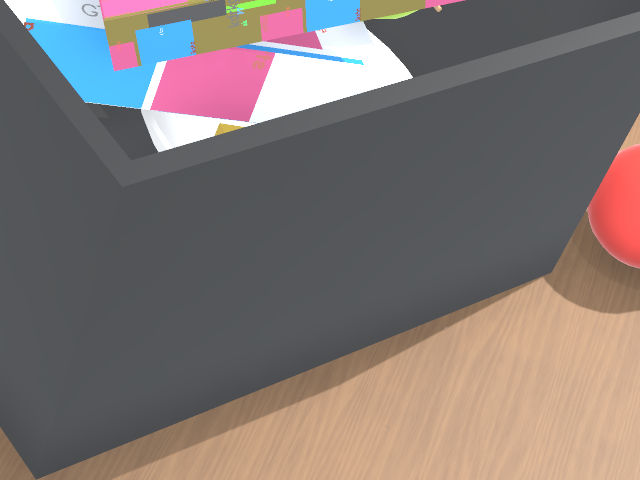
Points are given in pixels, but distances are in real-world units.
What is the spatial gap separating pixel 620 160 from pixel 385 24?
0.141 m

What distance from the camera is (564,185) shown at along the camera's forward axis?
83.7 centimetres

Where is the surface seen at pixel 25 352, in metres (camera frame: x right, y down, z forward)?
(-0.115, 0.044, 0.706)

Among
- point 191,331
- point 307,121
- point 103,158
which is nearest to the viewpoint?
point 103,158

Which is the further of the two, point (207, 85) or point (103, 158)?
point (207, 85)

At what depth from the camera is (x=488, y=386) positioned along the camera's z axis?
838 millimetres

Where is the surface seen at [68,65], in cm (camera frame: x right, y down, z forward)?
(-10.5, -7.3, 75.3)

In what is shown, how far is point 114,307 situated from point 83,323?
1.3cm

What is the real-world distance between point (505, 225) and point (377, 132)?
153mm

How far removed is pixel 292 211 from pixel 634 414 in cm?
24.0

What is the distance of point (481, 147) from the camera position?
0.757 metres

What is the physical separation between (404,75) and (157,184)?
270 millimetres

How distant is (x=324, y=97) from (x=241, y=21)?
75 mm

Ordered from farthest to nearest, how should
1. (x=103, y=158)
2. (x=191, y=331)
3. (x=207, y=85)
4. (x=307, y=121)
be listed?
(x=207, y=85) > (x=191, y=331) > (x=307, y=121) > (x=103, y=158)

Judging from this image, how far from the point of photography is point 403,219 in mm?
762

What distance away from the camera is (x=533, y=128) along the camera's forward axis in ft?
2.539

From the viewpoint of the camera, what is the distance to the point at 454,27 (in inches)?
35.29

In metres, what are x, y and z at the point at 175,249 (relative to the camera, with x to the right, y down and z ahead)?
(-0.053, 0.004, 0.666)

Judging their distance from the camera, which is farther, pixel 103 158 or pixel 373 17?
pixel 373 17

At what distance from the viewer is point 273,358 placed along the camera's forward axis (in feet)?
2.567

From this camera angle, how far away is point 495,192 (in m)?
0.797

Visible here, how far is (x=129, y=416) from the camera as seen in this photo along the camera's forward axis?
0.740m

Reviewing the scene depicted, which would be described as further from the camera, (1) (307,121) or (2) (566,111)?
(2) (566,111)
